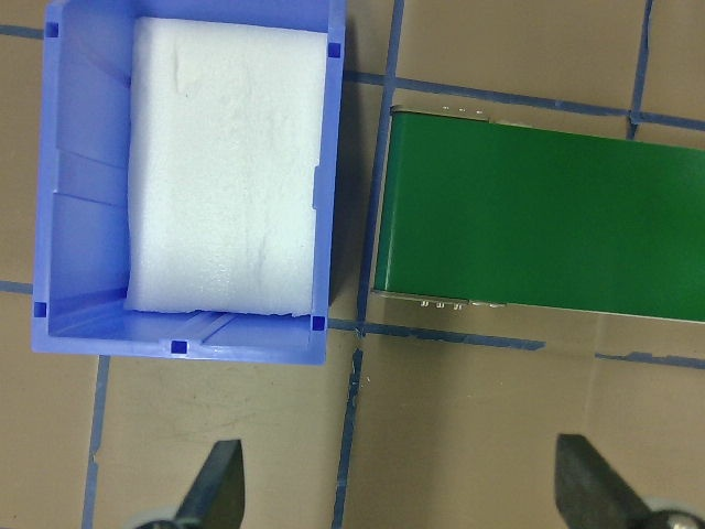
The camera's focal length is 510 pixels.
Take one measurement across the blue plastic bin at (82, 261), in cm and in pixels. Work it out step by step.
Actual size: about 19.9 cm
Edges: (40, 169), (333, 182)
Apparent size = sqrt((333 - 40)^2 + (182 - 169)^2) = 293 px
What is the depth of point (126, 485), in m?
0.491
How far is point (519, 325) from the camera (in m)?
0.506
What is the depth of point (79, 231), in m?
0.384
